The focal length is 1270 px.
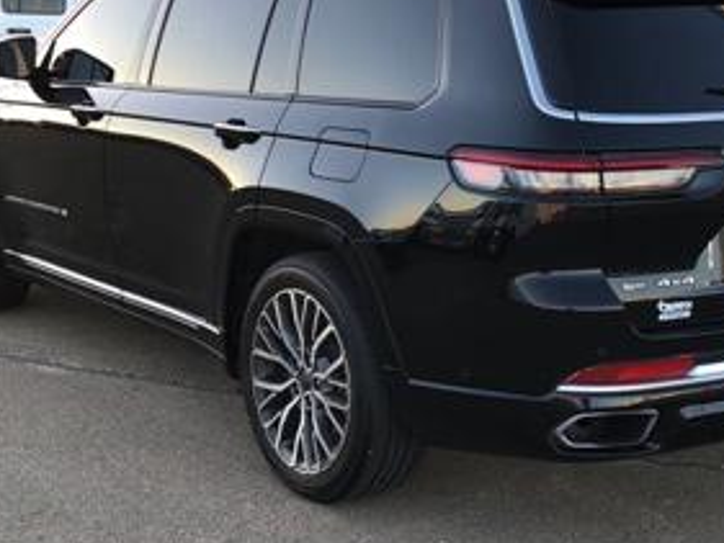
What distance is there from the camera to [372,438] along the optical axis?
3.80 meters

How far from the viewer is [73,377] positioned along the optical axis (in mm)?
5475

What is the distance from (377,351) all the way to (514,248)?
636 mm

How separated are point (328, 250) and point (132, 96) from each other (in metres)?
1.35

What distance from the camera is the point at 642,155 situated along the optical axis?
127 inches

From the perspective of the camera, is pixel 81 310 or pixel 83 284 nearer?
pixel 83 284

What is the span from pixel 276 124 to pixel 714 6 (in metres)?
1.40

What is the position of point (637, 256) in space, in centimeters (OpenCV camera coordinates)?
(72, -4, 327)

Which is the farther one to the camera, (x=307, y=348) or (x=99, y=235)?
(x=99, y=235)

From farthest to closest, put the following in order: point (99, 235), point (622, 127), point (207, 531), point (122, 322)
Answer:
1. point (122, 322)
2. point (99, 235)
3. point (207, 531)
4. point (622, 127)

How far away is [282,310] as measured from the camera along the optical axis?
4.13m

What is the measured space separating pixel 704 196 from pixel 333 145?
1.14m

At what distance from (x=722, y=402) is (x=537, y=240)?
28.1 inches

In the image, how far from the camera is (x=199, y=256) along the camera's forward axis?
4540 millimetres

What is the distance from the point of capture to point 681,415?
11.1 feet

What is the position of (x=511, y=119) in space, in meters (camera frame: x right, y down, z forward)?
(0.39, -0.40, 3.30)

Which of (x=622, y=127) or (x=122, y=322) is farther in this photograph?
(x=122, y=322)

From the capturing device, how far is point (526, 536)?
386 centimetres

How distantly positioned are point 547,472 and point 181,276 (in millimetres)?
1505

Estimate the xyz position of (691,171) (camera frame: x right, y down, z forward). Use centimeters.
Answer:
(86, -26, 327)

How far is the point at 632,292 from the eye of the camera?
328cm

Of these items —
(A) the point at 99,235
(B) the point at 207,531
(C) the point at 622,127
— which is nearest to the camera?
(C) the point at 622,127

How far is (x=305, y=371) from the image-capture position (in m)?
4.08
